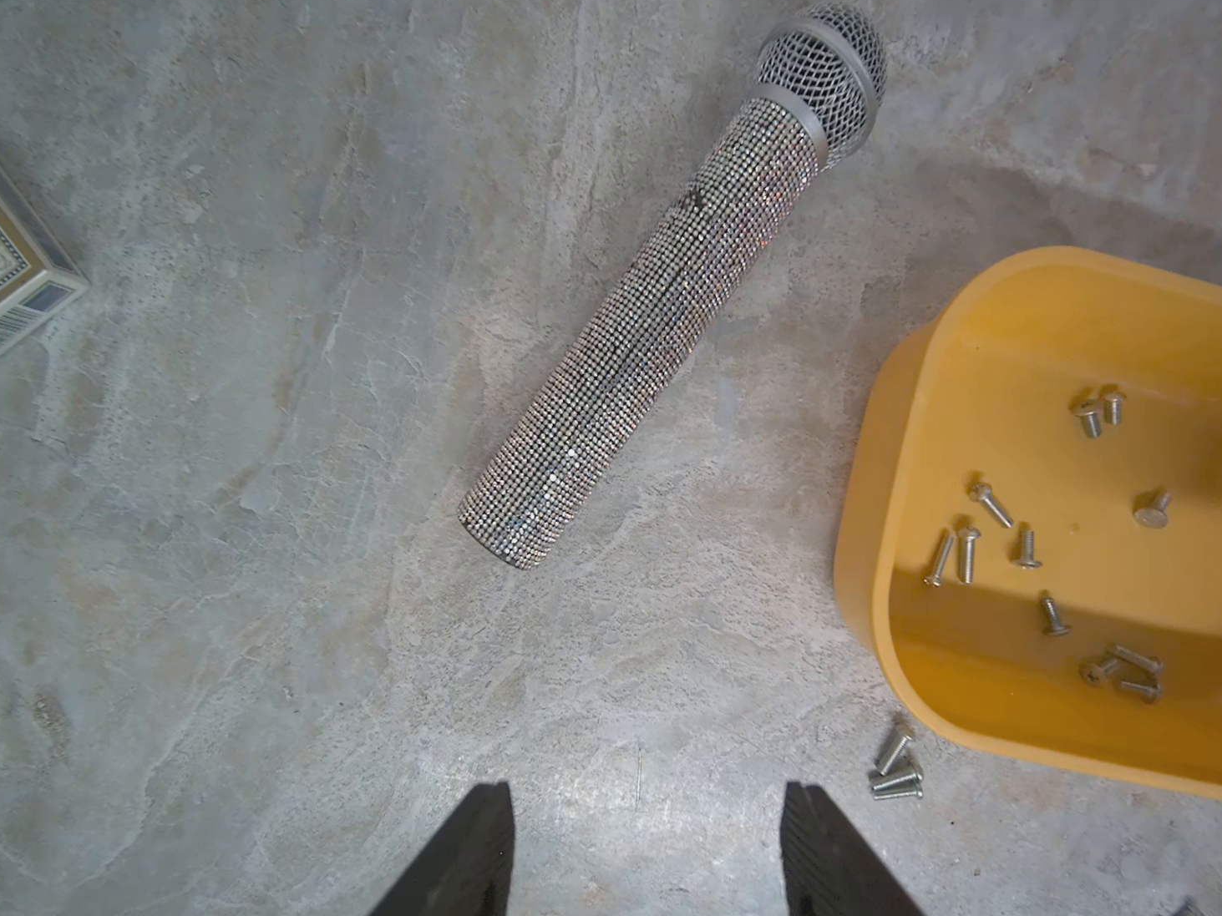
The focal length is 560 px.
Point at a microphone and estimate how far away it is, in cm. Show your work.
Location: (803, 122)
Opposite edges: (505, 561), (863, 17)
Size in pixels = √((863 - 505)² + (561 - 17)²) = 651 px
Real size ≈ 21.9 cm
Distance from the camera = focal length · real size / size in pixels = 560 · 21.9 / 651 = 18.8 cm
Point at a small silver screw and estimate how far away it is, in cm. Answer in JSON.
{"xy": [981, 494], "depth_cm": 24.7}
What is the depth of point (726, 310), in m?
0.24
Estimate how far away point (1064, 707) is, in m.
0.24
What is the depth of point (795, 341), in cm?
24.6
